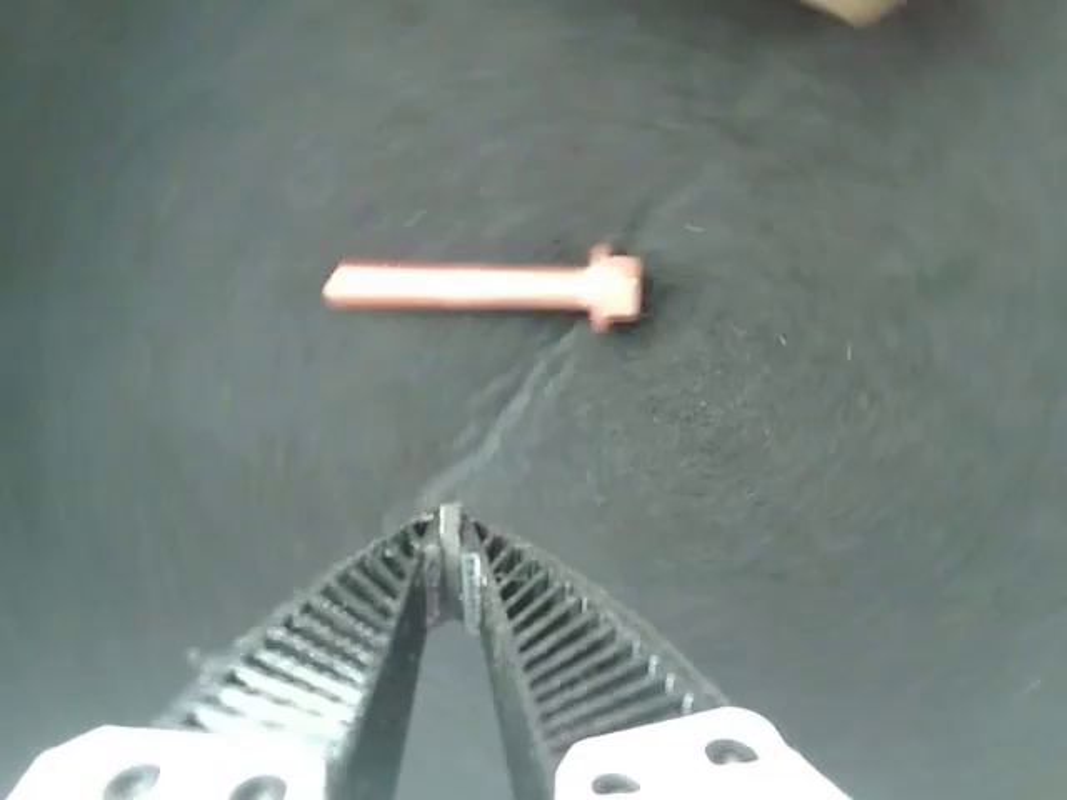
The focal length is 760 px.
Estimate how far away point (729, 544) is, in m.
0.20
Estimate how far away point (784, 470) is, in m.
0.19
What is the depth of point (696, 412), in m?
0.18
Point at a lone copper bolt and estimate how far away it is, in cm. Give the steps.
Position in the image: (475, 285)
Opposite edges: (322, 288), (642, 288)
Size in the image = 642 − 322 = 320 px
Real size ≈ 7.4 cm
Depth = focal length × real size / size in the image = 760 × 7.4 / 320 = 17.6 cm
